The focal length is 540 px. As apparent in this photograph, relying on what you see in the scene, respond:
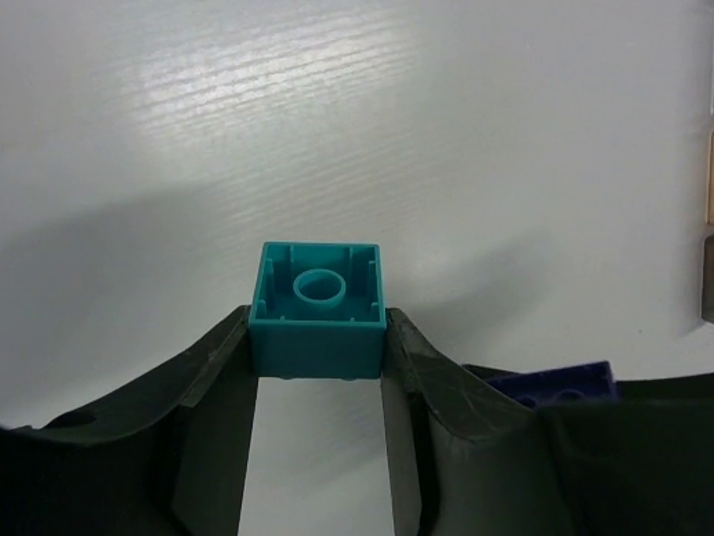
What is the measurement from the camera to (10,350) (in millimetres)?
213

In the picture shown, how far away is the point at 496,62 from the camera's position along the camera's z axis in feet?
0.92

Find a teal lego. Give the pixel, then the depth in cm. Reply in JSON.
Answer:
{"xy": [318, 311], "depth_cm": 13.1}

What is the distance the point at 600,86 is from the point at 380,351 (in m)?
0.27

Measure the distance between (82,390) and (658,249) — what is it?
14.73 inches

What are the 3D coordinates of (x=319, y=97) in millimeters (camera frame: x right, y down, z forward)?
(-17, -77, 243)

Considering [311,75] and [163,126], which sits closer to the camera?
[163,126]

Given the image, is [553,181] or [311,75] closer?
[311,75]

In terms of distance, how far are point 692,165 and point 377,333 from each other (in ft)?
1.15

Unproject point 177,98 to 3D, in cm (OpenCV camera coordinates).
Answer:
(-7.3, -6.9, 21.5)

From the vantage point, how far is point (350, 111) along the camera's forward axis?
25.1 centimetres

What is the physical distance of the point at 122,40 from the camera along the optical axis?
201mm

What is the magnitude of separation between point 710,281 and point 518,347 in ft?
0.61

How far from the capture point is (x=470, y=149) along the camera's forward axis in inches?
11.36

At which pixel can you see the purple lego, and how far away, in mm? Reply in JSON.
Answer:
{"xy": [566, 386], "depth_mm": 220}

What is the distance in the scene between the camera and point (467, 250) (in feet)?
1.01

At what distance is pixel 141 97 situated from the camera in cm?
20.9

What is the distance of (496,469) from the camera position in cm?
4.7

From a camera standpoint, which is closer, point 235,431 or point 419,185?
point 235,431
